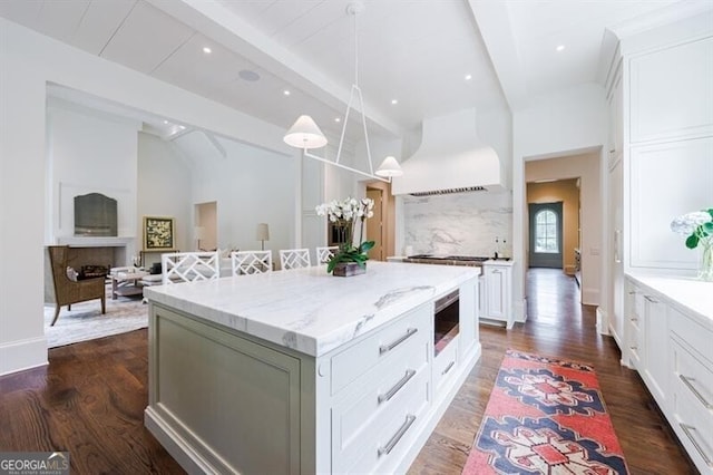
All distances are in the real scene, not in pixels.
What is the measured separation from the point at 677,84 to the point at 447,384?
3.06 m

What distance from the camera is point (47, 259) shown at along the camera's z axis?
3893mm

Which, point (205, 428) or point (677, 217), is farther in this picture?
point (677, 217)

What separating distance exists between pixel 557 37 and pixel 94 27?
170 inches

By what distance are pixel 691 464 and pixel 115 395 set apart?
363 centimetres

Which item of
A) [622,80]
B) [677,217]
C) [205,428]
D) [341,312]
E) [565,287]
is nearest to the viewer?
[341,312]

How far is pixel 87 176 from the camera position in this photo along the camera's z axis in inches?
266

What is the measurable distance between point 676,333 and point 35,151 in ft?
17.0

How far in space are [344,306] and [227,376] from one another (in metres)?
0.58

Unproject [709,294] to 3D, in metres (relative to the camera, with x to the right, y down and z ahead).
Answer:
(2.08, 0.34, 1.70)

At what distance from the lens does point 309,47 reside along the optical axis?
115 inches

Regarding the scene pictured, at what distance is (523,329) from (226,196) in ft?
25.9

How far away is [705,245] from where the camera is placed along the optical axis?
6.75ft

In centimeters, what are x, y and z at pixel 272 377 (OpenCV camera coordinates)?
(-31, 52, 107)

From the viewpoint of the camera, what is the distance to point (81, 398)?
211cm

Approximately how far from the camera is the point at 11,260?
8.60 feet

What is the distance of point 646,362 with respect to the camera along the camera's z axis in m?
2.14

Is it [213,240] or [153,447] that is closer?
[153,447]

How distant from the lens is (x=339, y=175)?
5.41 metres

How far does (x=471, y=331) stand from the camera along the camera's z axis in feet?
8.91

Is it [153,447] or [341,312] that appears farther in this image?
[153,447]

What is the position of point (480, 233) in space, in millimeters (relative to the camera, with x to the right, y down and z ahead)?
(1961, -62, 4547)

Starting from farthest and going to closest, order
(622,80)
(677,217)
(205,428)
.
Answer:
(622,80) > (677,217) > (205,428)
